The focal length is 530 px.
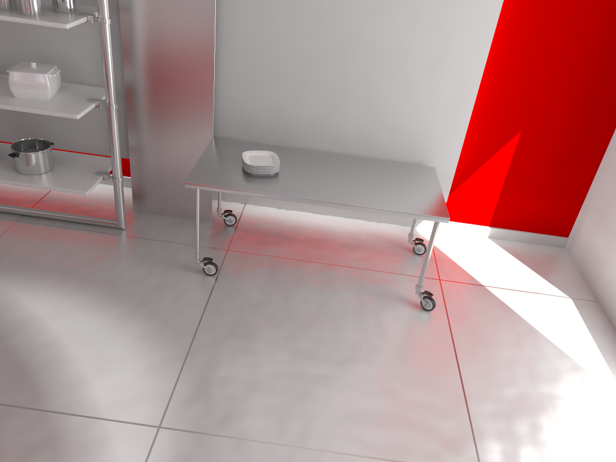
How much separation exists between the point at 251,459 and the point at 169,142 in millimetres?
2237

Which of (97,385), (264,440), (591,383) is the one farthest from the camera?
(591,383)

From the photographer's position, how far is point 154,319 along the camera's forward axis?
308 centimetres

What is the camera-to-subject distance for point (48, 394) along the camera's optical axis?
2555 mm

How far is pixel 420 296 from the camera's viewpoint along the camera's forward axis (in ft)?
11.1

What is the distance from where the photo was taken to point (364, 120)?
3.60 metres

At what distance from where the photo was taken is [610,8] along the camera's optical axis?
11.1 ft

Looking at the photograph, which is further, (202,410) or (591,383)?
(591,383)

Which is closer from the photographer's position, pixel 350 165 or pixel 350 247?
pixel 350 165

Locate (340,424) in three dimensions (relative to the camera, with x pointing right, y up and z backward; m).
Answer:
(0.16, -0.94, -2.60)

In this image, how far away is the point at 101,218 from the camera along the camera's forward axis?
3.80 m

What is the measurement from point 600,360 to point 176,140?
10.0ft

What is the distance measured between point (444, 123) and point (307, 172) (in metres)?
1.00

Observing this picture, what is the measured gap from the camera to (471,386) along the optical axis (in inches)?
114

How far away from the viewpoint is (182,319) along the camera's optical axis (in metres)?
3.10

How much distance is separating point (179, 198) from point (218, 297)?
100 cm

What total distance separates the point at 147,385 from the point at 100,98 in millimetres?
1854

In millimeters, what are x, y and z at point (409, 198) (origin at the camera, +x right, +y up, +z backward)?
(613, 194, -3224)

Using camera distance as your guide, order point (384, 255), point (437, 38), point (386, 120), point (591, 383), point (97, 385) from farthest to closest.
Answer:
1. point (384, 255)
2. point (386, 120)
3. point (437, 38)
4. point (591, 383)
5. point (97, 385)

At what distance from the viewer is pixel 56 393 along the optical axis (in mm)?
2562

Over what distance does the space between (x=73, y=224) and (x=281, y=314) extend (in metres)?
1.71

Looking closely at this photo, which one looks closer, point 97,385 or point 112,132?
point 97,385

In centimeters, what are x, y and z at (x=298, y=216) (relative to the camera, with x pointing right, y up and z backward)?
(-7, 12, -426)
